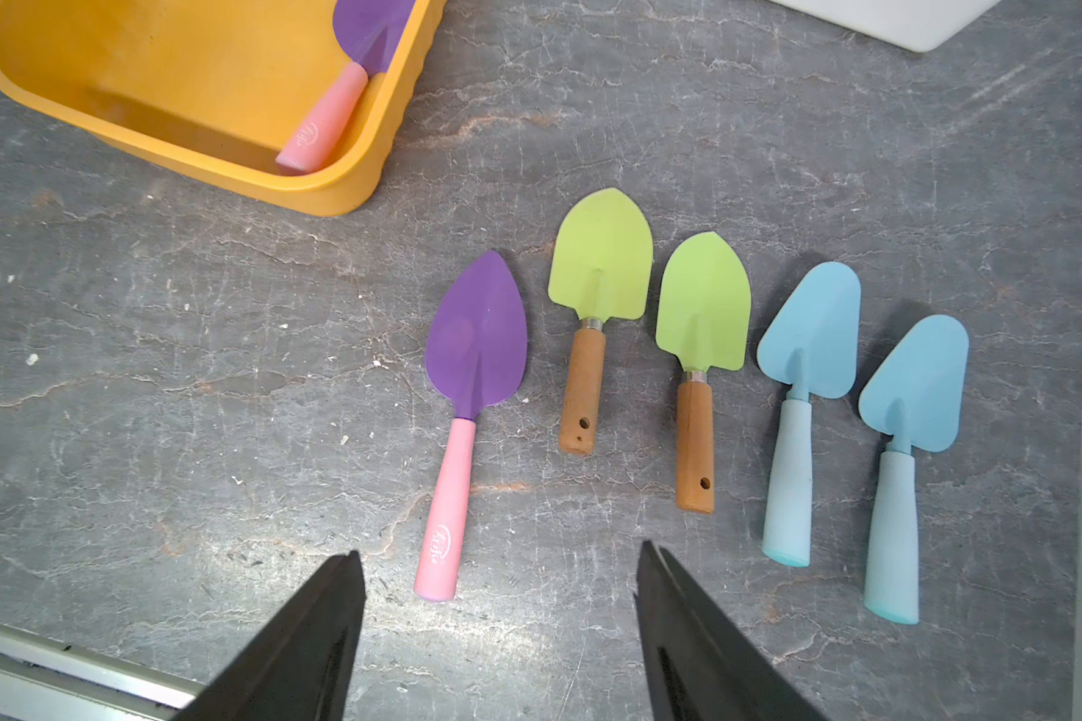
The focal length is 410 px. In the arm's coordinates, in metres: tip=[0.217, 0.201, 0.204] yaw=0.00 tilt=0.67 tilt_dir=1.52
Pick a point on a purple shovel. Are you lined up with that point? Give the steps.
Purple shovel: pixel (478, 339)
Spot straight below the gripper: (481, 493)
Gap right in the picture ~ -0.004 m
Gap up in the picture ~ 0.101 m
Picture right, in the arm's axes = (cos(yaw), sin(yaw)) = (cos(0.00), sin(0.00)) = (1.000, 0.000)
Picture up, in the arm's axes = (-sin(yaw), cos(yaw)) = (0.000, 1.000)
Move = gap right * picture right + gap up * picture up = -0.004 * (1.000, 0.000) + 0.101 * (0.000, 1.000) = (-0.004, 0.101) m
Target = tip + move = (0.217, 0.201) + (-0.004, 0.101) = (0.213, 0.302) m
Length of the move = sqrt((-0.004)**2 + 0.101**2) = 0.101 m
Lined up (within 0.02 m)? 0.101 >= 0.02, so no
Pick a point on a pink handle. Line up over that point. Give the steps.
Pink handle: pixel (449, 501)
Spot straight below the gripper: (481, 493)
Gap right in the picture ~ -0.021 m
Gap up in the picture ~ -0.001 m
Picture right, in the arm's axes = (cos(yaw), sin(yaw)) = (cos(0.00), sin(0.00)) = (1.000, 0.000)
Picture up, in the arm's axes = (-sin(yaw), cos(yaw)) = (0.000, 1.000)
Move = gap right * picture right + gap up * picture up = -0.021 * (1.000, 0.000) + (-0.001) * (0.000, 1.000) = (-0.021, -0.001) m
Target = tip + move = (0.217, 0.201) + (-0.021, -0.001) = (0.196, 0.200) m
Length of the move = sqrt((-0.021)**2 + (-0.001)**2) = 0.021 m
Lined up before moving (within 0.02 m)? 0.021 >= 0.02, so no
